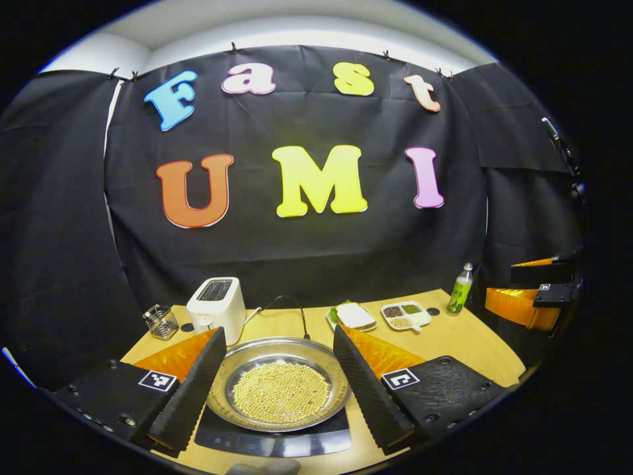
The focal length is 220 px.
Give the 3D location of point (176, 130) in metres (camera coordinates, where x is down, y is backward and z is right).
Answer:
(-0.480, -0.579, -0.515)

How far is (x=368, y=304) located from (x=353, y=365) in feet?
2.208

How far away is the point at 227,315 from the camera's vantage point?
17.93 inches

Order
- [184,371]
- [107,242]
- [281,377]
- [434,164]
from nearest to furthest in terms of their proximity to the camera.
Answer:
[184,371]
[281,377]
[107,242]
[434,164]

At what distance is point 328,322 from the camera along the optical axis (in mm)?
618

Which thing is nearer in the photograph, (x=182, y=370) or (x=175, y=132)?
(x=182, y=370)

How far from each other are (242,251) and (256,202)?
0.204 metres

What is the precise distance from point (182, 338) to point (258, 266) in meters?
0.396

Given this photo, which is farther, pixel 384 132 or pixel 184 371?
pixel 384 132

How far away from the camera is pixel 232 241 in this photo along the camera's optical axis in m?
0.705

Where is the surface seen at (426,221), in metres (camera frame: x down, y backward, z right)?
(-0.079, -0.808, 0.473)

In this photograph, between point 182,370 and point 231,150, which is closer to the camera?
point 182,370

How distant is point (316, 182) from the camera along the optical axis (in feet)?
2.370

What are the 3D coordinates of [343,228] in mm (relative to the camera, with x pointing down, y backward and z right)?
(-37, -766, 98)

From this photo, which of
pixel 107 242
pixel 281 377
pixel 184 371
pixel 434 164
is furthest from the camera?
pixel 434 164

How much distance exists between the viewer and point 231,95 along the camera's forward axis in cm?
59.4

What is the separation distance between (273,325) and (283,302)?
0.166 metres

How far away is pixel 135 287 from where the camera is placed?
24.05 inches

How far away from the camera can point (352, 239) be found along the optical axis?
2.553ft

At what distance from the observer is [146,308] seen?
0.648 metres

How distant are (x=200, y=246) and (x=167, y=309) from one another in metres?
0.294

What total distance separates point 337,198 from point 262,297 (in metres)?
0.509

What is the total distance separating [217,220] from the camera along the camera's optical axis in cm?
68.0
